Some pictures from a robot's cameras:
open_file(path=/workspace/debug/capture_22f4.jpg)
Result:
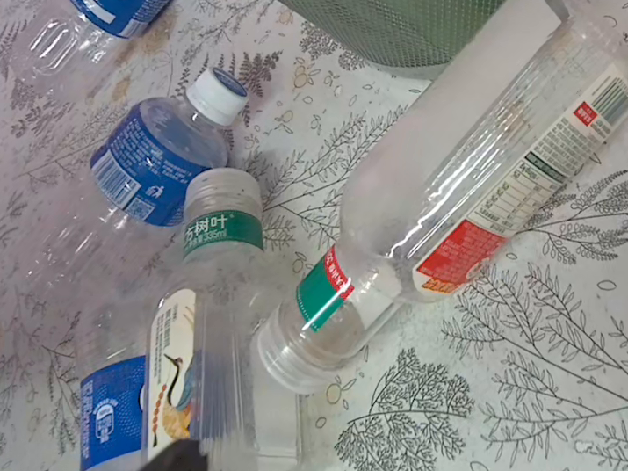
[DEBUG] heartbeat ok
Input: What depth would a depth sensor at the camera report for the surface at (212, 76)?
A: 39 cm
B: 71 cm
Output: A
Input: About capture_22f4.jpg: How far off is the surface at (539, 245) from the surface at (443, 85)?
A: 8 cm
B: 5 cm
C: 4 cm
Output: A
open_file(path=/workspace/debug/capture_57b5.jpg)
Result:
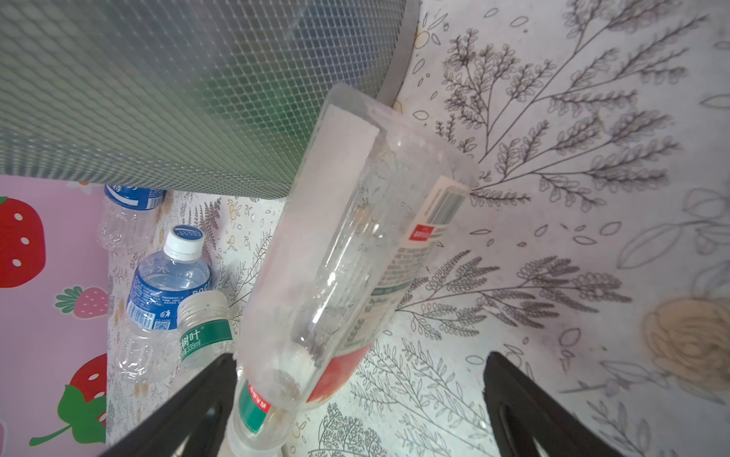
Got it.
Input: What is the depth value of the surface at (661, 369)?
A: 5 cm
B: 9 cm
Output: B
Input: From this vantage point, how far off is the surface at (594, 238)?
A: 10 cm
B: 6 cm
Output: A
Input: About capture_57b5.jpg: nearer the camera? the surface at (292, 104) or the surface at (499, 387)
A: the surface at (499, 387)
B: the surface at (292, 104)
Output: A
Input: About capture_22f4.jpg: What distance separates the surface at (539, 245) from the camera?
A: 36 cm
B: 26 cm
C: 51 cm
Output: B
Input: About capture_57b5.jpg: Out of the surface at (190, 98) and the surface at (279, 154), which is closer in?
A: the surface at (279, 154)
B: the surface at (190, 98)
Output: B
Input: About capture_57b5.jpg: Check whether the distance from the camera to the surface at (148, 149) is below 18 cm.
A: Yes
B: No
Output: A
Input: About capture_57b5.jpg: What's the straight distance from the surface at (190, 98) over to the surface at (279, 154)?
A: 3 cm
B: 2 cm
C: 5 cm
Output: C
